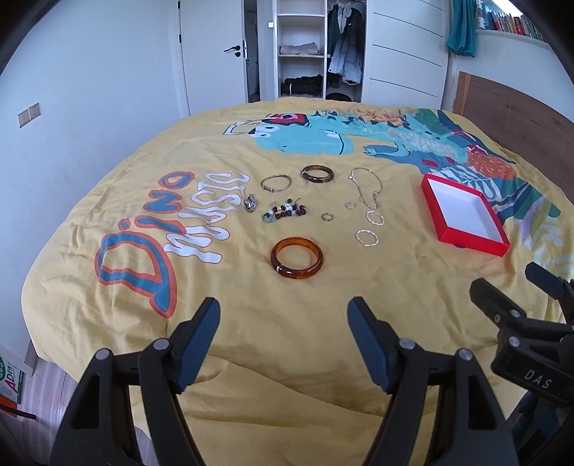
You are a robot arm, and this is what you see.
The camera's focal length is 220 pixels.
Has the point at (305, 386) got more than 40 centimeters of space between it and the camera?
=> no
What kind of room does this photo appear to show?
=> a bedroom
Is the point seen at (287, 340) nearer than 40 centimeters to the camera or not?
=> yes
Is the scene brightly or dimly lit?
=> brightly lit
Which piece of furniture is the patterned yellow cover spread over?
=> a bed
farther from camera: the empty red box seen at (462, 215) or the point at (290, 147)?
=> the point at (290, 147)
